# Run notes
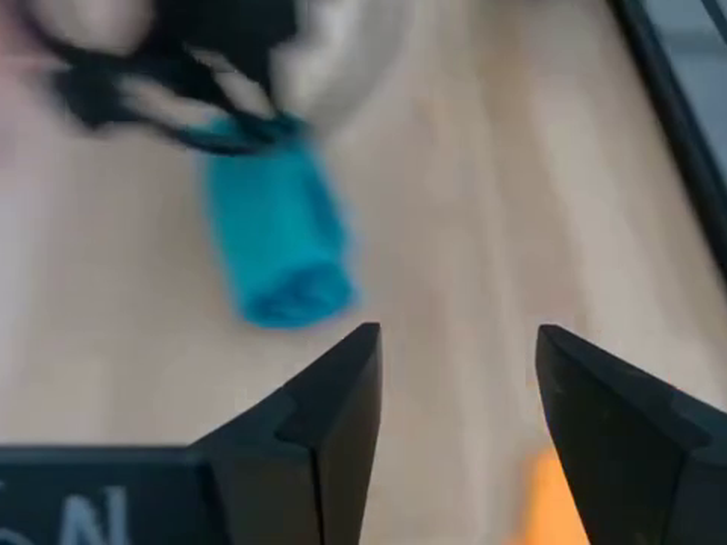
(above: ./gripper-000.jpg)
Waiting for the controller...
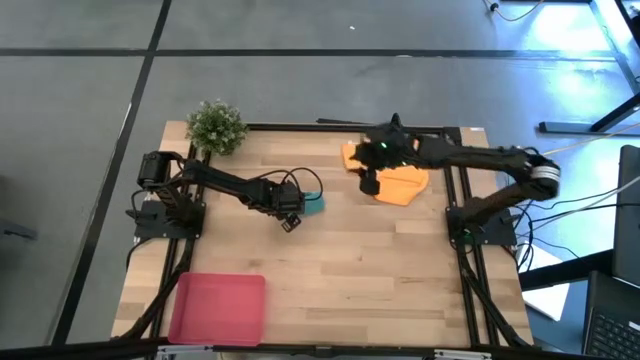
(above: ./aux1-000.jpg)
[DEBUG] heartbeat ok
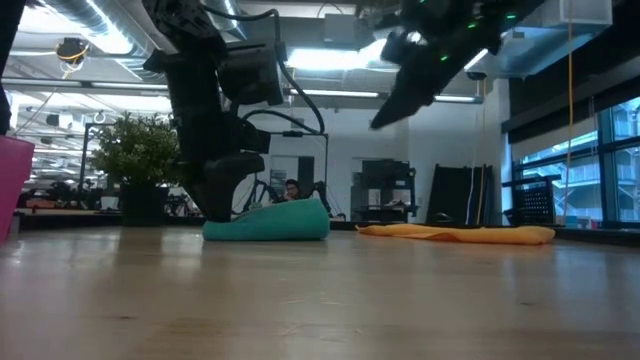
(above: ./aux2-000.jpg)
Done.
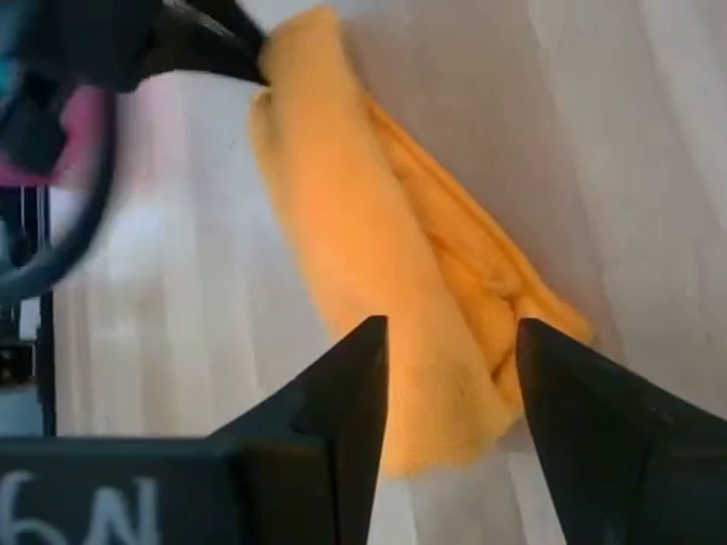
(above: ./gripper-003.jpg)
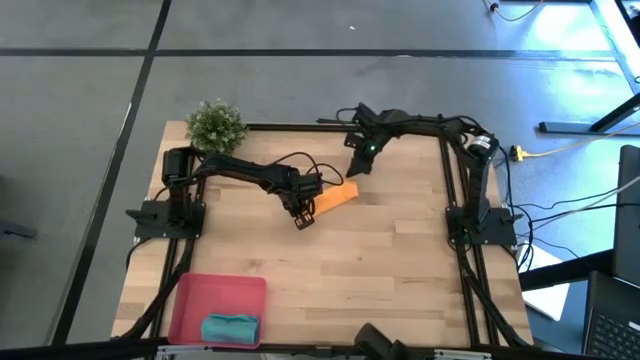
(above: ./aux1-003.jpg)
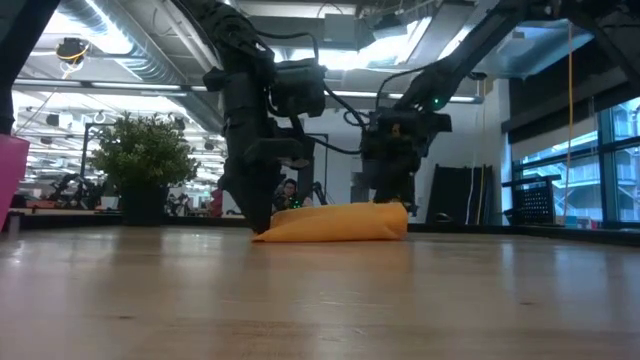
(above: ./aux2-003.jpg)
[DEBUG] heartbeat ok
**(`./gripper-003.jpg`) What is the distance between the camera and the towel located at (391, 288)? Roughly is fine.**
about 18 cm

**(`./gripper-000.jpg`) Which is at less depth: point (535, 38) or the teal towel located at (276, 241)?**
the teal towel located at (276, 241)

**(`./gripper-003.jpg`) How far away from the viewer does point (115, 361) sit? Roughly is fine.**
about 40 cm

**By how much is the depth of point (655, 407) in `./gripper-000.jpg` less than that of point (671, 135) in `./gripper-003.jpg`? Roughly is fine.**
7 cm

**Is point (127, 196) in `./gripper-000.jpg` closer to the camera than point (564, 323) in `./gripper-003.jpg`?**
nope

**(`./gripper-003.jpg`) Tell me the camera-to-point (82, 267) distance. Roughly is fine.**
about 47 cm

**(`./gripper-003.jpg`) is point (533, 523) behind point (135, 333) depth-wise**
nope

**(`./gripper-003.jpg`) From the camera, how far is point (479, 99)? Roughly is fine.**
about 19 cm

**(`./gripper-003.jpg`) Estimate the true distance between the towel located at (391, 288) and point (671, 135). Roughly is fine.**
about 10 cm

